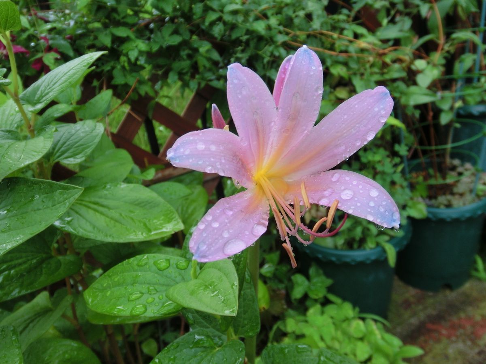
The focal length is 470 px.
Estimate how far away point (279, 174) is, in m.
0.193
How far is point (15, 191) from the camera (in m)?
0.191
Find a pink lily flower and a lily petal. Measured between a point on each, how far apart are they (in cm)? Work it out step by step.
Pink lily flower: at (284, 158), depth ≈ 19.0 cm
Lily petal: at (338, 134), depth ≈ 18.3 cm
Difference across the image ≈ 2.3 cm
Depth difference = 19.0 − 18.3 = 0.7 cm
Total distance = √(difference across the image² + depth difference²) = √(2.3² + 0.7²) = 2.4 cm
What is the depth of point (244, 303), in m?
0.204
